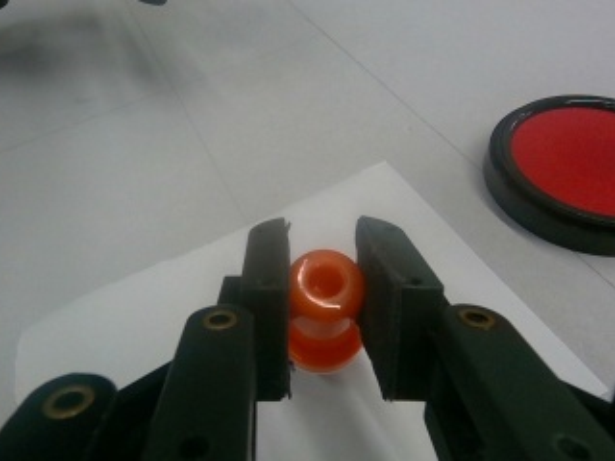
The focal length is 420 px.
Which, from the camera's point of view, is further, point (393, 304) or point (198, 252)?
point (198, 252)

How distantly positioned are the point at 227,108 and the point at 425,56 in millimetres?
105

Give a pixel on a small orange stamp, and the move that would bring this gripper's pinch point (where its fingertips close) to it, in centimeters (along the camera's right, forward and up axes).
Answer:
(321,310), offset (0.0, -2.4, -0.9)

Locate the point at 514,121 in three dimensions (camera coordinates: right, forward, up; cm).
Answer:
(7.9, 16.5, 4.2)

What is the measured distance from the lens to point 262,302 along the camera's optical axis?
0.236ft

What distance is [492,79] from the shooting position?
203 mm

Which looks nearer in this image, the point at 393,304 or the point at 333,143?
the point at 393,304

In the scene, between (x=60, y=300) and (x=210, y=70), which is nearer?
(x=60, y=300)

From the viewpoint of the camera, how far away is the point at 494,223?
15.3 centimetres

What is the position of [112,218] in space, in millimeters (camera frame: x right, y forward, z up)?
(-82, 169, 5)

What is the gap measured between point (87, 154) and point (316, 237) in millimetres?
122

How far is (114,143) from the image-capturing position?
198mm

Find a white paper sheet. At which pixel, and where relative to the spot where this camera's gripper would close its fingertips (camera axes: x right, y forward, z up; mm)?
[139,327], offset (-60, 26, -25)

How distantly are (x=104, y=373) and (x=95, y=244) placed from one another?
0.181 feet

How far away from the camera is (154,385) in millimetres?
65

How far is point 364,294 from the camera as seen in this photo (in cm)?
8.9

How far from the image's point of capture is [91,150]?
0.643 feet

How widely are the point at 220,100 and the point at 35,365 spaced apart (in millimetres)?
144

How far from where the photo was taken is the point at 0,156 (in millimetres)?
198
